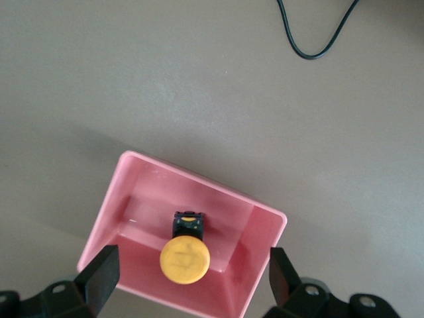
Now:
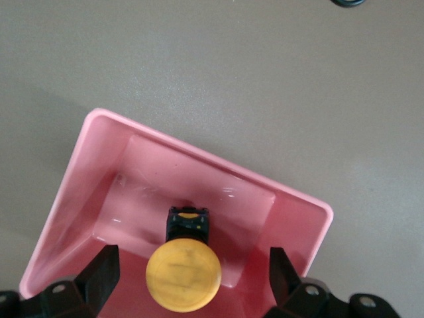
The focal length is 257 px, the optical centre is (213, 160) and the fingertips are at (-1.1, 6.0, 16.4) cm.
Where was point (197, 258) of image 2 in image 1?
[193, 249]
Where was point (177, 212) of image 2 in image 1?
[180, 216]
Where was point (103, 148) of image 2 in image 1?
[129, 174]
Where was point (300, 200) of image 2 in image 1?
[266, 210]
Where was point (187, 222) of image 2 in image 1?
[187, 224]
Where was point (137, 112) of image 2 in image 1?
[151, 141]
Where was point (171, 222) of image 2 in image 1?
[176, 223]
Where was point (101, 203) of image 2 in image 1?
[124, 209]
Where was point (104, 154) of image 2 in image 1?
[129, 178]
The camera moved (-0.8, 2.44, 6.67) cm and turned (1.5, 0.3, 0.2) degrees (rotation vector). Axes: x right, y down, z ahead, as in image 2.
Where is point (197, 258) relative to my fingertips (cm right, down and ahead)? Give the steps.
Match in image 1: (193, 249)
Lens distortion: small
Corrected for the turn = (193, 249) rotated by (-1.5, -0.3, -0.2) degrees = (192, 257)
Parallax in x = 192 - 197 = -5 px, too small to triangulate
Depth by eye ≈ 12.6 cm
Right of the camera = (x - centre x) * depth / focal length = (197 - 213) * 12.6 / 257 = -0.8 cm
Down from the camera = (y - centre y) * depth / focal length = (258 - 160) * 12.6 / 257 = 4.8 cm
Offset = (right, down, depth) - fingertips = (-0.8, 4.8, 12.6) - (-1.1, 6.0, 16.4) = (0.3, -1.2, -3.8) cm
Between the fingers? maybe
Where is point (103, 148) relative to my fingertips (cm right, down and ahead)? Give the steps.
Match in image 1: (129, 174)
Lens distortion: small
Corrected for the turn = (129, 174) rotated by (-1.5, -0.3, -0.2) degrees = (127, 181)
Parallax in y = 181 - 148 = 33 px
Pixels from centre = 181 - 160 = 21 px
Depth = (focal length * move down - pixels from centre * move ahead) / parallax = (257 * 2.44 - 21 * 6.67) / 33 = (627.08 - 140.07) / 33 = 487.01 / 33 = 14.8 cm
Right of the camera = (x - centre x) * depth / focal length = (103 - 213) * 14.8 / 257 = -6.3 cm
Down from the camera = (y - centre y) * depth / focal length = (148 - 160) * 14.8 / 257 = -0.7 cm
Offset = (right, down, depth) - fingertips = (-6.3, -0.7, 14.8) - (-1.1, 6.0, 16.4) = (-5.2, -6.7, -1.6) cm
Between the fingers? no
